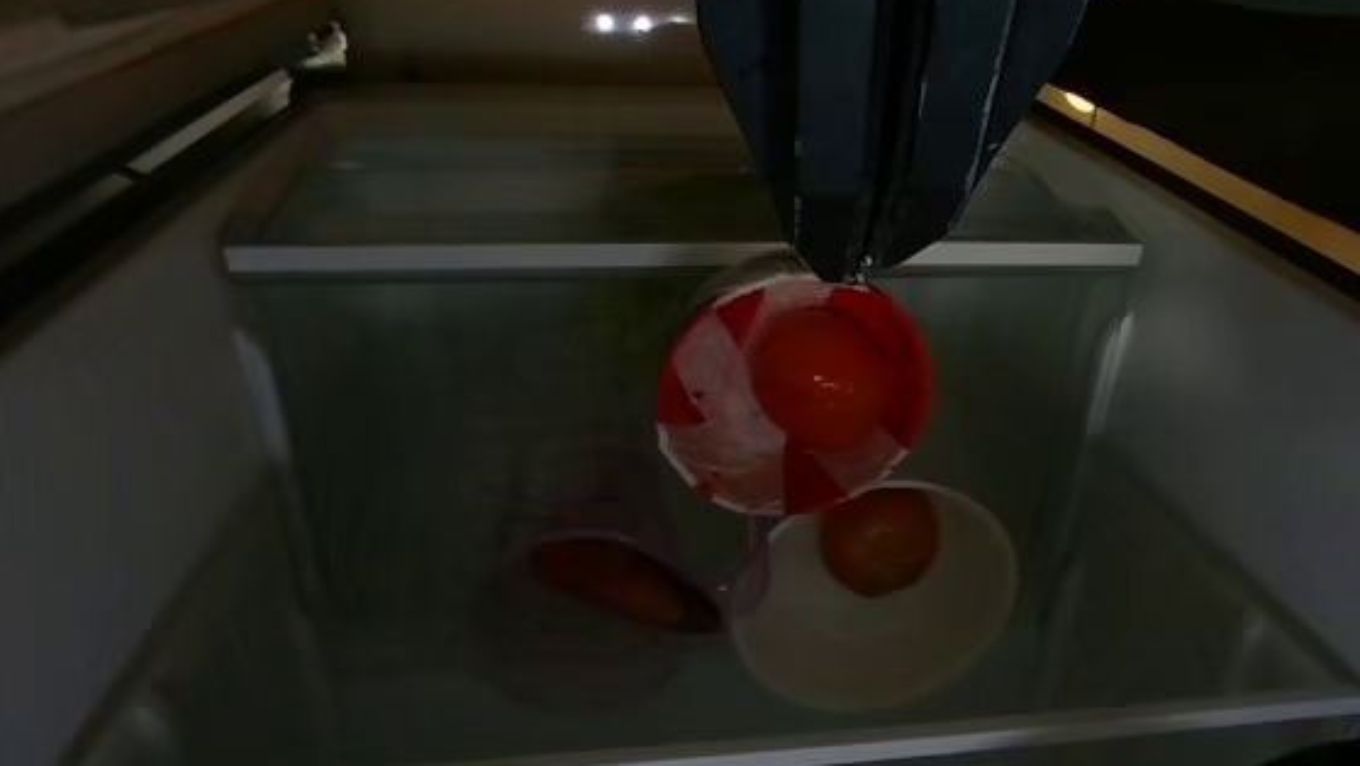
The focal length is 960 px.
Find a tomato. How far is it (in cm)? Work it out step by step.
Position in the image: (876, 537)
Edges: (823, 559), (938, 525)
Apparent size = sqrt((938 - 823)**2 + (559 - 525)**2) = 120 px
True size ~ 6.9 cm
Distance from the camera = focal length * true size / apparent size = 960 * 6.9 / 120 = 55.2 cm
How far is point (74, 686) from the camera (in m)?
0.35
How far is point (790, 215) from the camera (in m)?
0.09
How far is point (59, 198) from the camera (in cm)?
37.4
